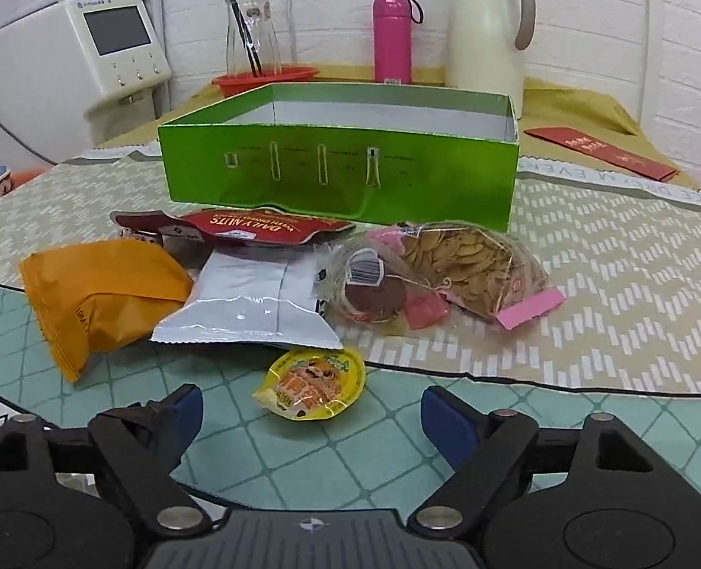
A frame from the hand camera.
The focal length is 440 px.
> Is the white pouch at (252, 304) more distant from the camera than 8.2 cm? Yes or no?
yes
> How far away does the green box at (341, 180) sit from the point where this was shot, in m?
Close to 0.300 m.
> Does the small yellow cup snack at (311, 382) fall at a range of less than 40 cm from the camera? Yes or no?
yes
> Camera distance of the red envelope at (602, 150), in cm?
I'd say 50.1 cm.
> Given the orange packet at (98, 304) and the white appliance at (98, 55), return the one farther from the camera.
The farther one is the white appliance.
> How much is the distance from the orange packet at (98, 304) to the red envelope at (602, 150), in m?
Just about 0.585 m.
